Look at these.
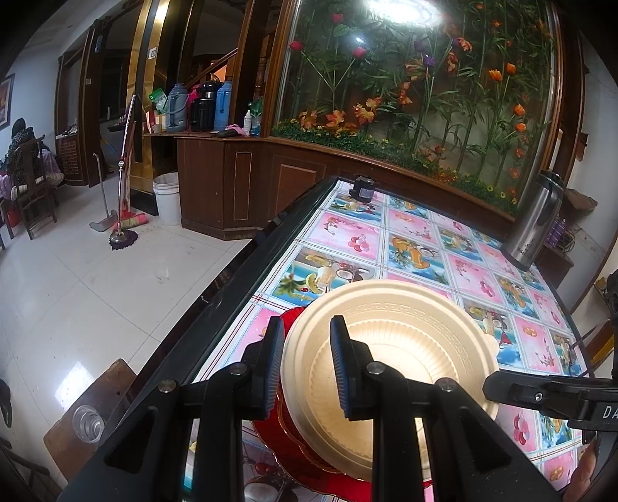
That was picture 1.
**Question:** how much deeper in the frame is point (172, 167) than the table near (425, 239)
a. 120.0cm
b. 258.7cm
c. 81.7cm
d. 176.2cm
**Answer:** a

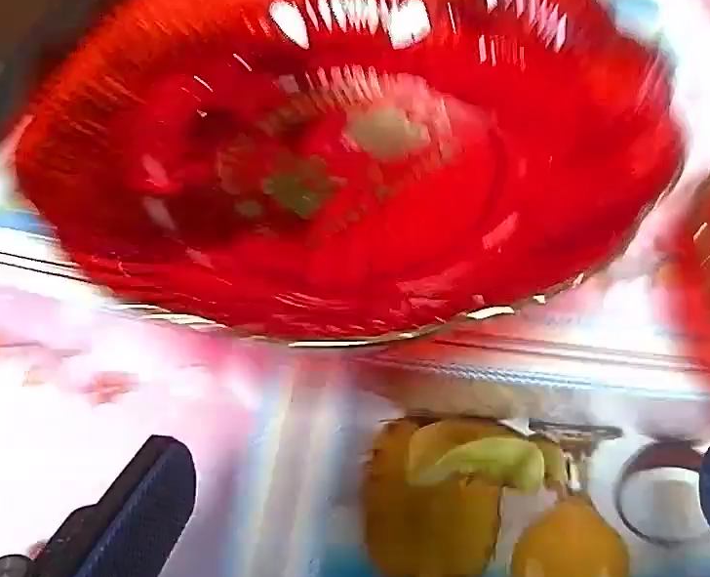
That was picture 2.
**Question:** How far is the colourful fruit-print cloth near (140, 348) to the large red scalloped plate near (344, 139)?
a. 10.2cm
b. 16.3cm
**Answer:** a

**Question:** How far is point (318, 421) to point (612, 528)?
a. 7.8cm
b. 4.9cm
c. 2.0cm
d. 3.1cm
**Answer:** a

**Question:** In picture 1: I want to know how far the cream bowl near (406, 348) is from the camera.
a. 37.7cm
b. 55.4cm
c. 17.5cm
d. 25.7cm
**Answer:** c

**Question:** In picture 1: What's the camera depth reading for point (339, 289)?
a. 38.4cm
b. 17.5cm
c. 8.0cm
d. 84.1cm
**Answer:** b

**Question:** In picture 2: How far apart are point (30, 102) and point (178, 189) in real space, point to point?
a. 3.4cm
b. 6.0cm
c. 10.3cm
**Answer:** c

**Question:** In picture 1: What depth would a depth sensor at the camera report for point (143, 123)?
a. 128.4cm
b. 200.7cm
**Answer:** a

